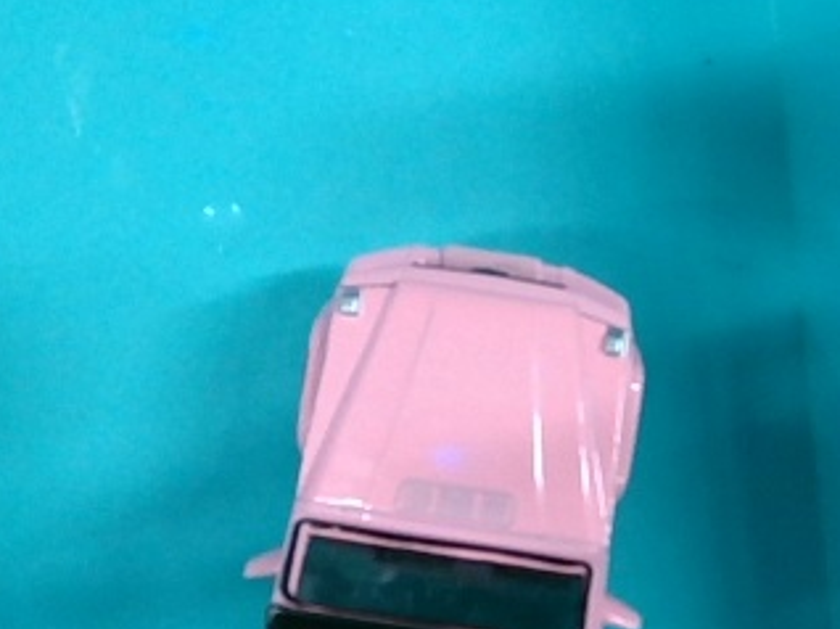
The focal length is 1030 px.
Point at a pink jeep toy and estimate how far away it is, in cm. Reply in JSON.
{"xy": [474, 376], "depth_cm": 14.3}
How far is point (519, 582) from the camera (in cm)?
13.9
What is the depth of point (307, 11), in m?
0.17
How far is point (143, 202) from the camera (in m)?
0.17
